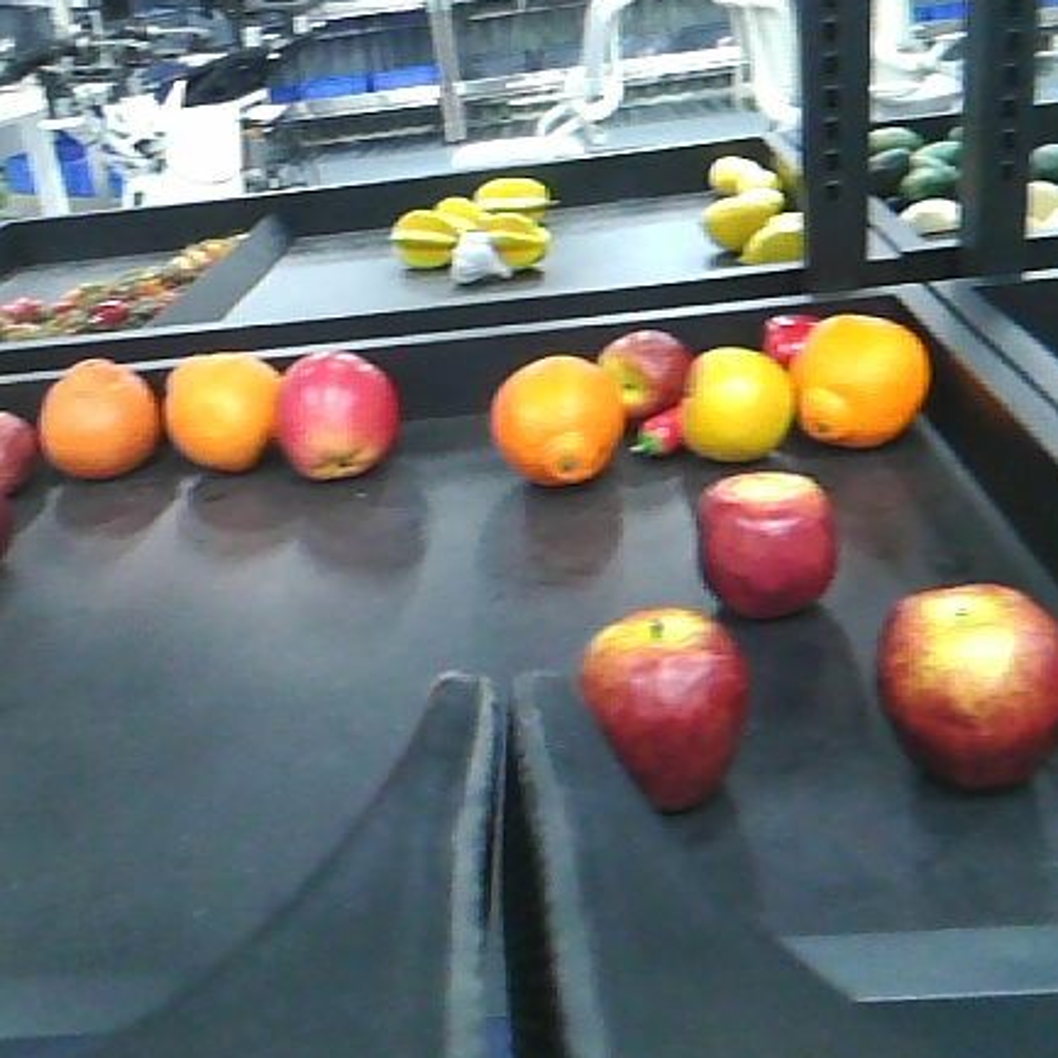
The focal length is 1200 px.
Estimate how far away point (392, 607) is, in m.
0.73
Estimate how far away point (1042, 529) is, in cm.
67.7
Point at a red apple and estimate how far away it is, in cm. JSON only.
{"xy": [665, 678], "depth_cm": 49.1}
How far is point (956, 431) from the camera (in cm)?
82.3
